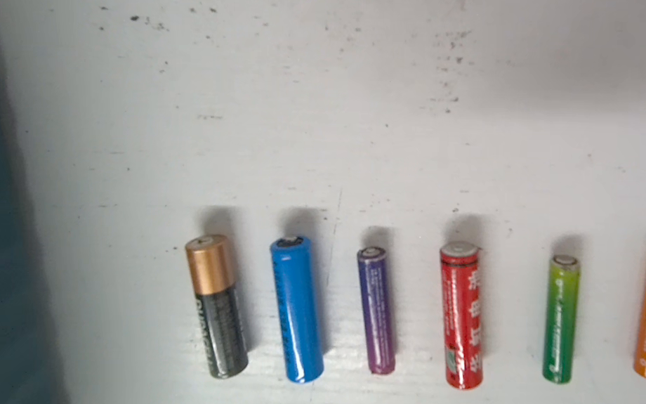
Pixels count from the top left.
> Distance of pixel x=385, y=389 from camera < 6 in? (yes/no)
no
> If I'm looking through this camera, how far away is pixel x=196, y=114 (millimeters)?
167
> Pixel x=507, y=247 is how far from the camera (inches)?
6.2
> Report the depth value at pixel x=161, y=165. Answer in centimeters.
17.5
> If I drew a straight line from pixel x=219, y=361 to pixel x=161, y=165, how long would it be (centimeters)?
6.8
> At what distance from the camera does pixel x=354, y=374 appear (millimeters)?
183
